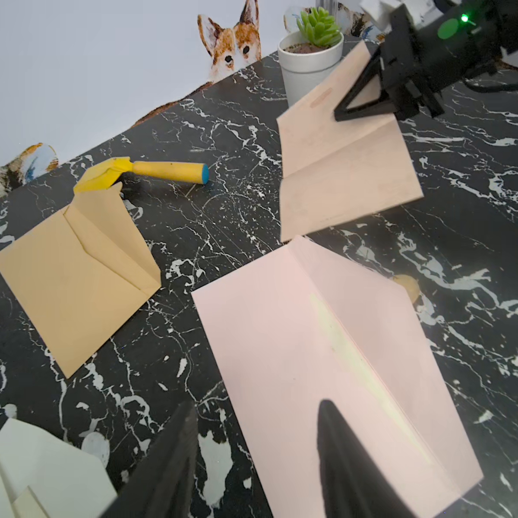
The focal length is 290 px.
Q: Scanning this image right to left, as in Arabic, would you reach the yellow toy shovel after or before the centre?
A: After.
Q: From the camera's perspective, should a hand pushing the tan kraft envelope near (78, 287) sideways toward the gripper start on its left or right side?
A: Left.
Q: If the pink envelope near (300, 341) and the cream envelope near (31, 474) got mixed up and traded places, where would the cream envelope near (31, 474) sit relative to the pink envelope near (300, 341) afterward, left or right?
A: Right.
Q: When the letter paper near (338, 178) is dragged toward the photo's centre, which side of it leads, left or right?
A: Left.
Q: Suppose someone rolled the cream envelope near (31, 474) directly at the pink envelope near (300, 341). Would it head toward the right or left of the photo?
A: Right.
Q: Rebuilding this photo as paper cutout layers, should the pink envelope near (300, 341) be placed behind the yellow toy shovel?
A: No.
